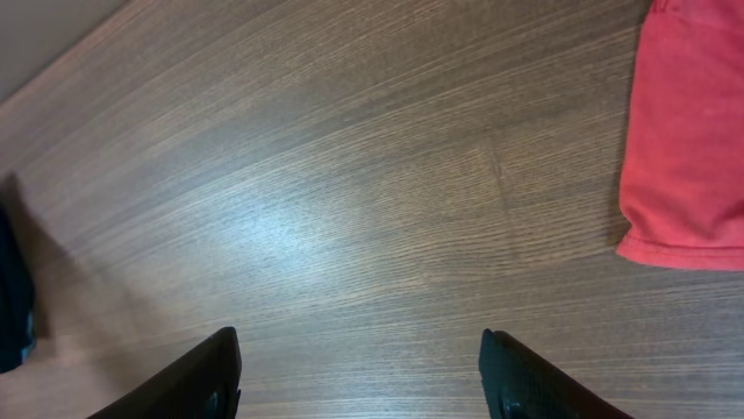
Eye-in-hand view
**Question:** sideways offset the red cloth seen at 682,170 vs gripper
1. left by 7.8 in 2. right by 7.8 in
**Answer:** 2

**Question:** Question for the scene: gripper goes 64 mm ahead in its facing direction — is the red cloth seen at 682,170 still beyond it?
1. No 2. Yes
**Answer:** 2

